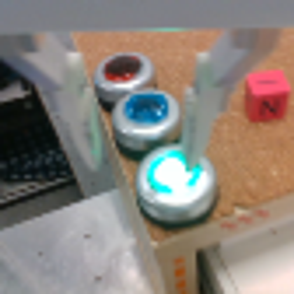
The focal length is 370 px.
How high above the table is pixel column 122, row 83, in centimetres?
It's 3.8 centimeters up.
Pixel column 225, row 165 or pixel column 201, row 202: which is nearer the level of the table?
Pixel column 225, row 165 is lower.
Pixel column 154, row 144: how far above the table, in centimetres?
Its height is 2.6 centimeters.
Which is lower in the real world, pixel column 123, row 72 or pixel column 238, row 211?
Pixel column 238, row 211 is lower.
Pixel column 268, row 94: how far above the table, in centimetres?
It's 3.4 centimeters up.
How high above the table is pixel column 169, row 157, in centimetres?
Its height is 3.9 centimeters.
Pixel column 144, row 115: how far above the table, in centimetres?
Its height is 4.2 centimeters.
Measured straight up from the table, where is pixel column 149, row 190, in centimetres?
It's 3.5 centimeters up.
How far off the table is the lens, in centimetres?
The camera is at 27.5 centimeters.
